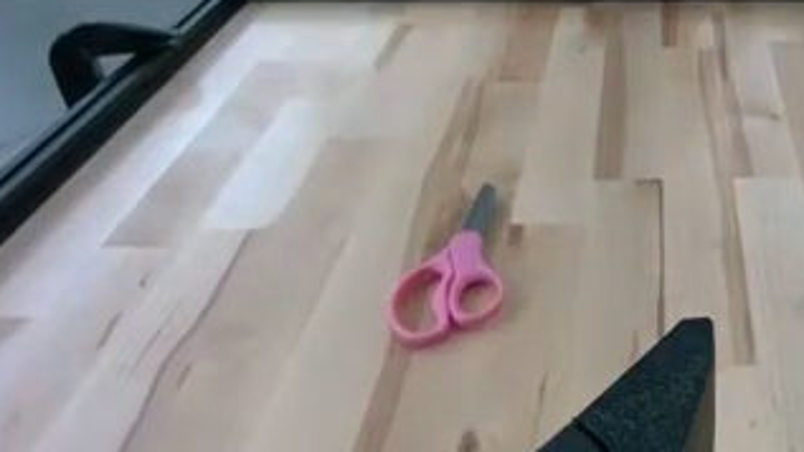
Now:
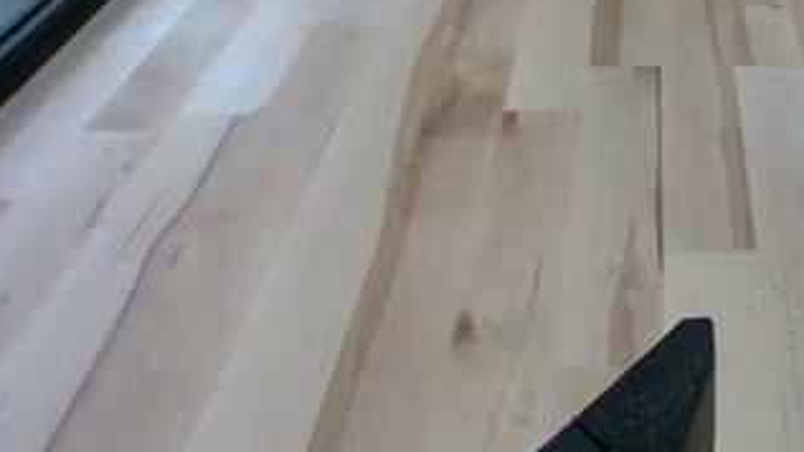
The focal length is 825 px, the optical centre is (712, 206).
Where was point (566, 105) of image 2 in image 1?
[571, 218]
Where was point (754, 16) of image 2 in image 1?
[753, 127]
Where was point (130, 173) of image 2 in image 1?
[145, 289]
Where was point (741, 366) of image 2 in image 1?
out of view
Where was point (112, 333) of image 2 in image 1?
out of view
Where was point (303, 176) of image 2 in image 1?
[313, 291]
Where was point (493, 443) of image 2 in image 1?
out of view
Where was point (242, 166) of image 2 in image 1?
[254, 281]
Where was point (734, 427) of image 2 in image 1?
out of view
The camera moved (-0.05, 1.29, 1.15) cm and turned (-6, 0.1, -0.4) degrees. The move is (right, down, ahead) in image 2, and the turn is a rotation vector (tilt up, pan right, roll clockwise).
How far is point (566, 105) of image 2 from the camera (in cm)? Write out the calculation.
Match in image 1: (571, 218)
Lens distortion: small
Without the rotation = (571, 218) rotated by (6, -0.1, 0.4) degrees = (569, 130)
Parallax in y = 130 - 105 = 25 px
Pixels from centre = 130 - 206 = -76 px
Depth = (focal length * move down - pixels from centre * move ahead) / parallax = (825 * 1.29 - (-76) * 1.15) / 25 = (1064.25 - (-87.4)) / 25 = 1151.65 / 25 = 46.1 cm
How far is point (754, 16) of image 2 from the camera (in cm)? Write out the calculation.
Match in image 1: (753, 127)
Lens distortion: small
Without the rotation = (753, 127) rotated by (6, -0.1, 0.4) degrees = (753, 39)
Parallax in y = 39 - 16 = 23 px
Pixels from centre = 39 - 206 = -167 px
Depth = (focal length * move down - pixels from centre * move ahead) / parallax = (825 * 1.29 - (-167) * 1.15) / 23 = (1064.25 - (-192.05)) / 23 = 1256.3 / 23 = 54.6 cm
